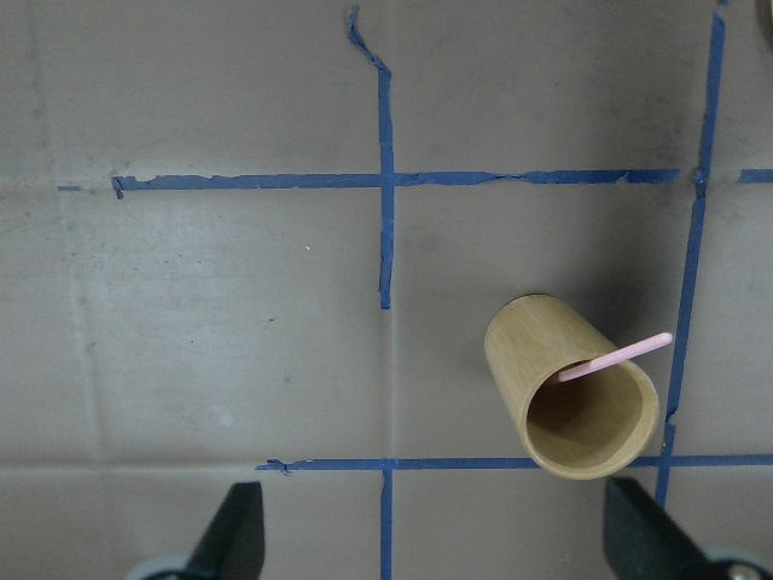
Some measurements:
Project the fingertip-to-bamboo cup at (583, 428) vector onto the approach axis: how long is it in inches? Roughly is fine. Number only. 9
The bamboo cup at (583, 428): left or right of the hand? right
